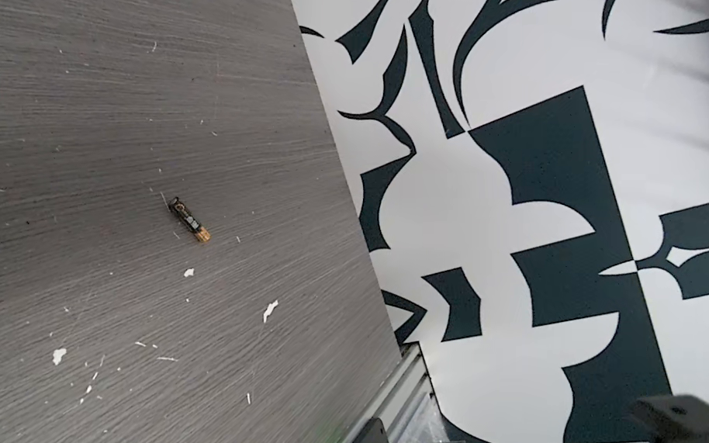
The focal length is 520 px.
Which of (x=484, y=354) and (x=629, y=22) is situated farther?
(x=484, y=354)

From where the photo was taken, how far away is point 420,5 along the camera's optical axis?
757 mm

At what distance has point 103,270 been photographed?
32.6 centimetres

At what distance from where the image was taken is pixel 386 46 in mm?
777

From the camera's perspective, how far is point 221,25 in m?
0.561

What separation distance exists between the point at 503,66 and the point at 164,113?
0.463 m

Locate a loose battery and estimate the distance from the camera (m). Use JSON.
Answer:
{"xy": [190, 220], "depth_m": 0.418}

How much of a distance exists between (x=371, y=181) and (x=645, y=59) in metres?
0.339

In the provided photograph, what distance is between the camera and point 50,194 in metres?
0.304

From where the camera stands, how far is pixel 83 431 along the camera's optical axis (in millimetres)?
278

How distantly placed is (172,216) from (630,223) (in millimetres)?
556

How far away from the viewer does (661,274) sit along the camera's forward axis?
0.707 meters

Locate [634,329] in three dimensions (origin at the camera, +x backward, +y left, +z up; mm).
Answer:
(-723, -332, -129)

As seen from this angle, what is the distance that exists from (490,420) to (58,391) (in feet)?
2.181

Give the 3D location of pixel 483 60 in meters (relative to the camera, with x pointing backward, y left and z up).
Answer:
(-0.740, -0.153, 0.189)

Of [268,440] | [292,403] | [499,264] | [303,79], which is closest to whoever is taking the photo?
[268,440]

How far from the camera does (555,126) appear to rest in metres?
0.723

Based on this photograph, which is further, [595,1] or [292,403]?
[595,1]
